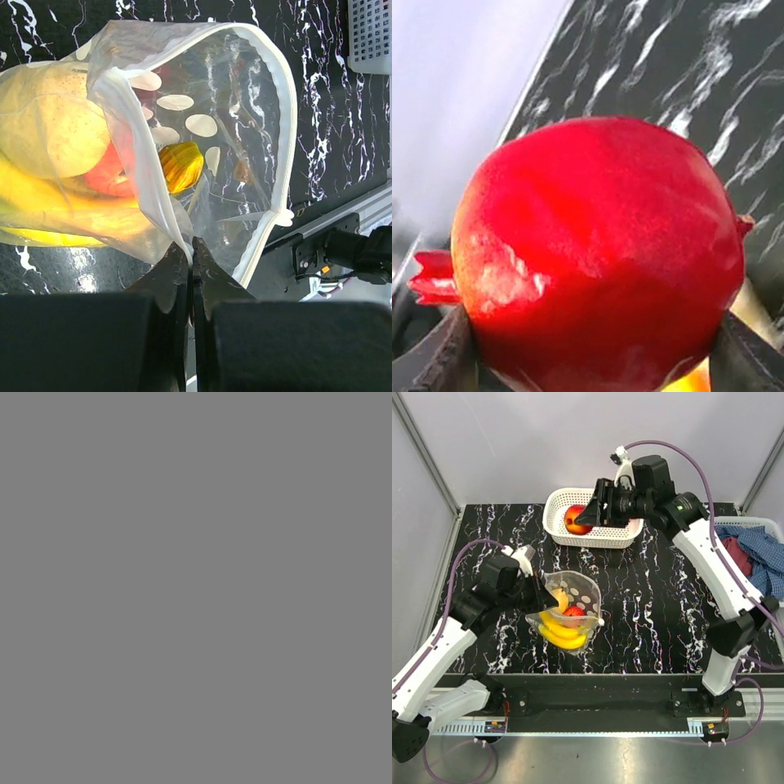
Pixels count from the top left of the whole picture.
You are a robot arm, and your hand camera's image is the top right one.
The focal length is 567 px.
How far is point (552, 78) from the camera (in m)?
0.70
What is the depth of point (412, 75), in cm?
68.9
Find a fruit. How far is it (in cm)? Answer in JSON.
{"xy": [595, 251], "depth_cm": 11.5}
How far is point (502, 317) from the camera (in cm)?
12.2
